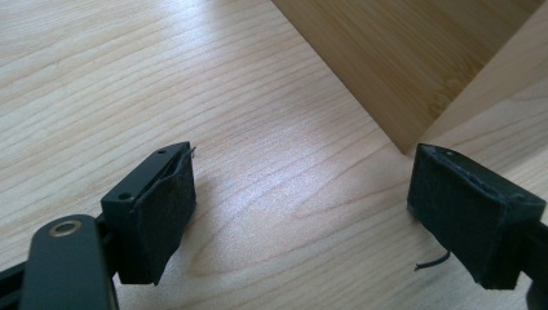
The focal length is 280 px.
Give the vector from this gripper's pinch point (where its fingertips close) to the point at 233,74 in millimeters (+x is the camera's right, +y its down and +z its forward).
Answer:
(-28, -45, 16)

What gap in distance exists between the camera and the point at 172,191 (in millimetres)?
75

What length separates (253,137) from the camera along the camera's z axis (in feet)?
0.38

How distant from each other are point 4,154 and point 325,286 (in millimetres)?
132

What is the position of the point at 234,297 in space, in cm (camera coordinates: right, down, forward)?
(-1.3, 4.5, 8.9)

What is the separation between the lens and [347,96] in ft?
0.41

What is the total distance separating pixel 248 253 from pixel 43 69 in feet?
0.42

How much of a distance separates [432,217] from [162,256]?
0.245 feet

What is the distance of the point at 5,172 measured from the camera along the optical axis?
0.353 ft

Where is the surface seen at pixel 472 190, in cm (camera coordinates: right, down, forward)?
(4.7, 0.8, 6.6)

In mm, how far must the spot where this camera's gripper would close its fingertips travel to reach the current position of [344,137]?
24

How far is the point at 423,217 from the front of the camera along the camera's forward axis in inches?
3.35

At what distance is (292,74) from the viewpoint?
130mm

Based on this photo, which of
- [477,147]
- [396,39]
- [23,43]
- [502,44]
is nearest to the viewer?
[502,44]

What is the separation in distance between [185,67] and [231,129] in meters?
0.04

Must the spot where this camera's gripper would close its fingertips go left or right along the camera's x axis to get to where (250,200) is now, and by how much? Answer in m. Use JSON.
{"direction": "left", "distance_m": 0.018}

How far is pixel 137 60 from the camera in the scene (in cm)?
13.4

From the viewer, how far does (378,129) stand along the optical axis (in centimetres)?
11.5

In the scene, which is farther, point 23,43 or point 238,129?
point 23,43

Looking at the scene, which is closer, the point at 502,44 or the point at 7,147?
the point at 502,44

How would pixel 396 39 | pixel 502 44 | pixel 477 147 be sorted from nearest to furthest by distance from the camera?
pixel 502 44
pixel 396 39
pixel 477 147

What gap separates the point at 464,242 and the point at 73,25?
0.629ft

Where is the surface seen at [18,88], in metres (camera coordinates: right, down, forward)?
(-0.115, -0.030, 0.126)

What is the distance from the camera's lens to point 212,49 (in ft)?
0.45

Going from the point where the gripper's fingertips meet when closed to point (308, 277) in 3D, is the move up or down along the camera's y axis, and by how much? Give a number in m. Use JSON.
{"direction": "down", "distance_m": 0.032}

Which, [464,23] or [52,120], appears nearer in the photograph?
[464,23]

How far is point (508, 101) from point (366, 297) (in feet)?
0.35
